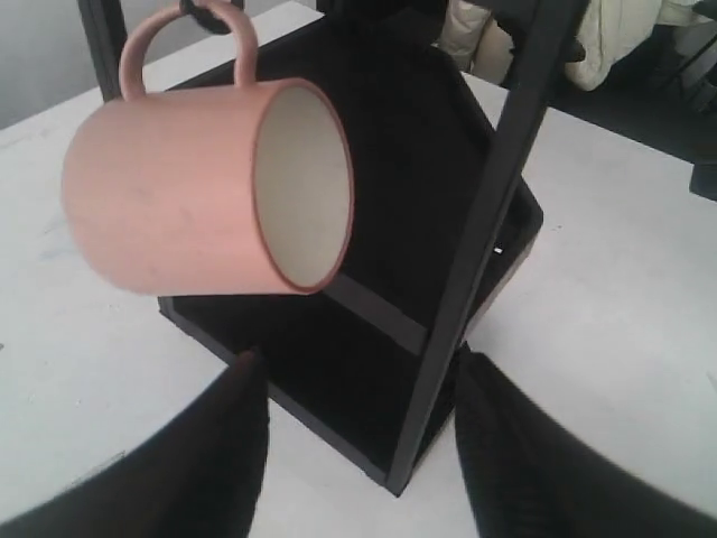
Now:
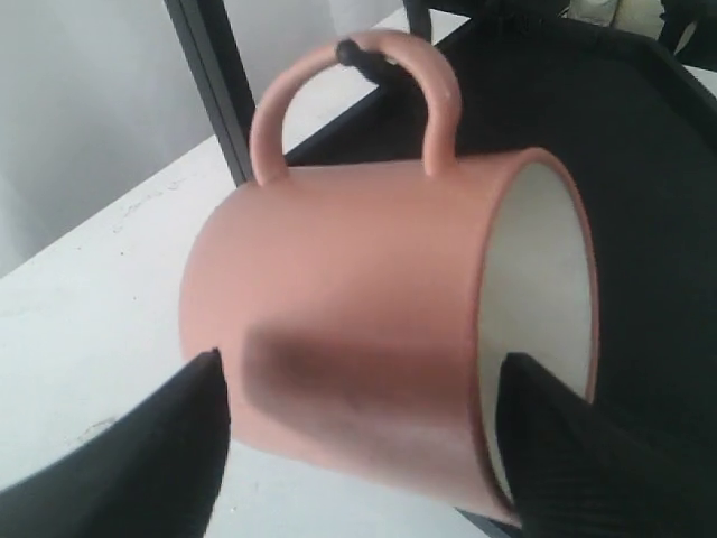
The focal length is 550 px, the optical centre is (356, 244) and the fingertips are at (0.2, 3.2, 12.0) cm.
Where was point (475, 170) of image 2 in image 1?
[263, 85]
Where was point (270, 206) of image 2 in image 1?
[131, 113]
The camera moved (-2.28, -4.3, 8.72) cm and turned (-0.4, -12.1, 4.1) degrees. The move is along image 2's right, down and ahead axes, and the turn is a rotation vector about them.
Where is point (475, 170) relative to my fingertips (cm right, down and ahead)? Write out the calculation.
Match in image 1: (263, 85)
Lens distortion: small
Corrected for the turn = (263, 85) rotated by (0.4, 12.1, -4.1) degrees = (369, 86)
Parallax in x = 369 - 475 = -106 px
Pixels from centre = 369 - 356 = 13 px
Depth = (focal length * move right - pixels from centre * move ahead) / parallax = (550 * (-2.28) - 13 * 8.72) / (-106) = (-1254 - 113.36) / (-106) = -1367.36 / (-106) = 12.9 cm
Right of the camera = (x - centre x) * depth / focal length = (475 - 356) * 12.9 / 550 = 2.8 cm
Down from the camera = (y - centre y) * depth / focal length = (170 - 244) * 12.9 / 550 = -1.7 cm
Offset = (right, down, depth) - fingertips = (2.8, -1.7, 12.9) - (0.2, 3.2, 12.0) = (2.6, -4.9, 0.9) cm
Is that point where the fingertips would close? no
